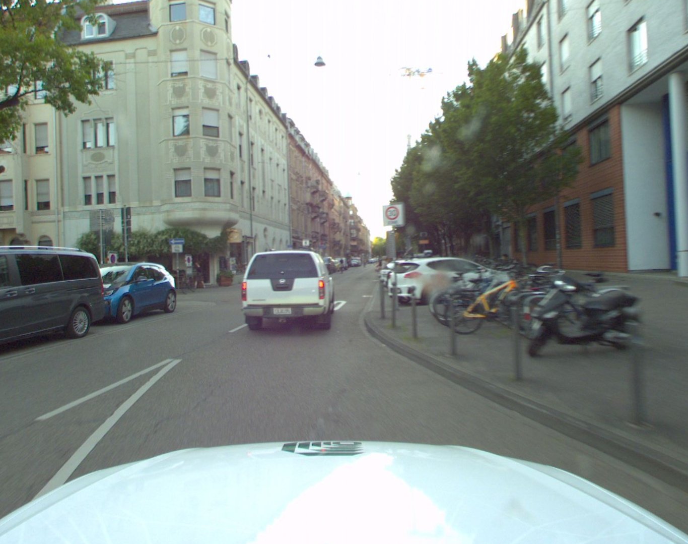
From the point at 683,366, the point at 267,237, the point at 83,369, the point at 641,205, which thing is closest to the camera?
the point at 683,366

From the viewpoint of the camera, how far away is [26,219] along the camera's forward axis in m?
30.1

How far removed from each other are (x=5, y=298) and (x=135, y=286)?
492cm

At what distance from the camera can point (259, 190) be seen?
132ft

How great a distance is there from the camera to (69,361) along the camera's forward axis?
7.64 meters

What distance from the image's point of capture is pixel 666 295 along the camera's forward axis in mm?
12734

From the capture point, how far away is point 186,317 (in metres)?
13.7

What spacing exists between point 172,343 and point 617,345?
7462mm

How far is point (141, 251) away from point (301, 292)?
72.2 ft

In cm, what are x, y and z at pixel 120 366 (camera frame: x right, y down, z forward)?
(-337, 139, 709)

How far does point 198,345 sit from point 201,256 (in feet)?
70.5

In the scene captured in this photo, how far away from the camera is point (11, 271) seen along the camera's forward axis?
826cm

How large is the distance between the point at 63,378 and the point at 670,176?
2143cm

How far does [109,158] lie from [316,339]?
26145 millimetres

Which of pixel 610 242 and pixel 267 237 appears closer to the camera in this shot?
pixel 610 242

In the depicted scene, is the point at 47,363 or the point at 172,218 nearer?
the point at 47,363

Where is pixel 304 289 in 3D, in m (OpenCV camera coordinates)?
(-0.85, 0.33, 9.79)

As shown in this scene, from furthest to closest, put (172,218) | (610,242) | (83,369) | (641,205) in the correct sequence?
(172,218) > (610,242) > (641,205) > (83,369)

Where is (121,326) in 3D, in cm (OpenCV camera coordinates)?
(-553, 131, 1170)

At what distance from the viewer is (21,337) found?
845cm

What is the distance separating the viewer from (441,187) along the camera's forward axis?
29272 millimetres

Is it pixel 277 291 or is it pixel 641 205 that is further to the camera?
pixel 641 205

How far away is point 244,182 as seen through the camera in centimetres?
3609
